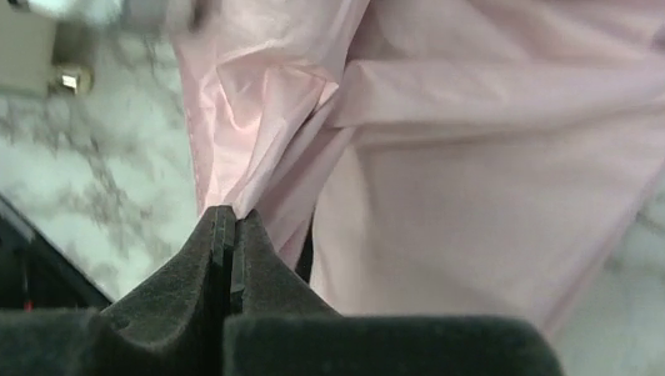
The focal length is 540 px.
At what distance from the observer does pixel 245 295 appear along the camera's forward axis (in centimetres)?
8.5

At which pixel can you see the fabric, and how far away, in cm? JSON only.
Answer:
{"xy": [498, 98], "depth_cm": 18.4}

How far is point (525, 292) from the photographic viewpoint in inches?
8.18

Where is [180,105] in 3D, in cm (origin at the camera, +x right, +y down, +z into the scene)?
(-10.4, -5.6, 35.9)

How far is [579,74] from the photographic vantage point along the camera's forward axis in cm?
18.5

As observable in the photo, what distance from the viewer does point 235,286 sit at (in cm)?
9.0

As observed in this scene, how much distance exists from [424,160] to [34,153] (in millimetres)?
408

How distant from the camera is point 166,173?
36.6 centimetres

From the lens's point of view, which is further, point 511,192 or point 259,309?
point 511,192

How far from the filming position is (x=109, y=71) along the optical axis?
40.9 cm

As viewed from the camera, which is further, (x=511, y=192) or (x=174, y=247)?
(x=174, y=247)

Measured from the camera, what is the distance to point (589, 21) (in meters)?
0.19

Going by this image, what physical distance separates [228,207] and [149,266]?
26.4cm

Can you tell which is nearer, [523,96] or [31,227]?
[523,96]

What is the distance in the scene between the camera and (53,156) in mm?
451

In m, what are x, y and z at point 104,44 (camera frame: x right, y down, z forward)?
(-0.185, -0.117, 0.414)

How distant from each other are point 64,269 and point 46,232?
0.147 feet

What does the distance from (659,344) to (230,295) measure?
18.8 centimetres
